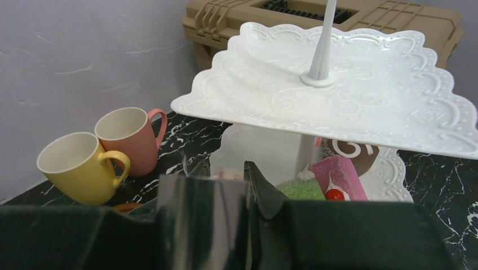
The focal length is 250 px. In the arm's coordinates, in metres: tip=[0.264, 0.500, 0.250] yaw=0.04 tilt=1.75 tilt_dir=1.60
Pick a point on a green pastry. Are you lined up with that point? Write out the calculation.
Green pastry: at (301, 189)
Where the gripper would land, going straight down: (226, 166)
Error right in the picture ≈ 0.053 m
Error up in the picture ≈ 0.014 m (measured in the arm's xy plane; from this camera angle, the point appears below the landing spot)
Picture right, in the arm's axes = (cos(yaw), sin(yaw)) = (cos(0.04), sin(0.04)) = (0.999, 0.040)
Picture up, in the arm's axes = (-sin(yaw), cos(yaw)) = (-0.040, 0.999)
Move = error right × picture right + error up × picture up = 0.053 × (0.999, 0.040) + 0.014 × (-0.040, 0.999) = (0.052, 0.016) m
New position = tip + move = (0.264, 0.500) + (0.052, 0.016) = (0.316, 0.516) m
Distance to move = √(0.052² + 0.016²) = 0.054 m
Lined up (within 0.02 m)? 0.054 ≥ 0.02, so no
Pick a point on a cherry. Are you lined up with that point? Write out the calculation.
Cherry: at (335, 194)
Where the gripper would land, going straight down: (226, 166)
Error right in the picture ≈ 0.075 m
Error up in the picture ≈ 0.007 m (measured in the arm's xy plane; from this camera angle, the point appears below the landing spot)
Picture right, in the arm's axes = (cos(yaw), sin(yaw)) = (cos(0.04), sin(0.04)) = (0.999, 0.040)
Picture up, in the arm's axes = (-sin(yaw), cos(yaw)) = (-0.040, 0.999)
Move = error right × picture right + error up × picture up = 0.075 × (0.999, 0.040) + 0.007 × (-0.040, 0.999) = (0.075, 0.010) m
New position = tip + move = (0.264, 0.500) + (0.075, 0.010) = (0.339, 0.510) m
Distance to move = √(0.075² + 0.010²) = 0.076 m
Lined up (within 0.02 m)? 0.076 ≥ 0.02, so no
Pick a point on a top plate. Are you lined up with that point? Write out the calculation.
Top plate: at (338, 95)
Where the gripper would land, going straight down: (226, 166)
Error right in the picture ≈ 0.070 m
Error up in the picture ≈ 0.024 m
Picture right, in the arm's axes = (cos(yaw), sin(yaw)) = (cos(0.04), sin(0.04)) = (0.999, 0.040)
Picture up, in the arm's axes = (-sin(yaw), cos(yaw)) = (-0.040, 0.999)
Move = error right × picture right + error up × picture up = 0.070 × (0.999, 0.040) + 0.024 × (-0.040, 0.999) = (0.069, 0.027) m
New position = tip + move = (0.264, 0.500) + (0.069, 0.027) = (0.333, 0.527) m
Distance to move = √(0.069² + 0.027²) = 0.074 m
Lined up (within 0.02 m)? 0.074 ≥ 0.02, so no
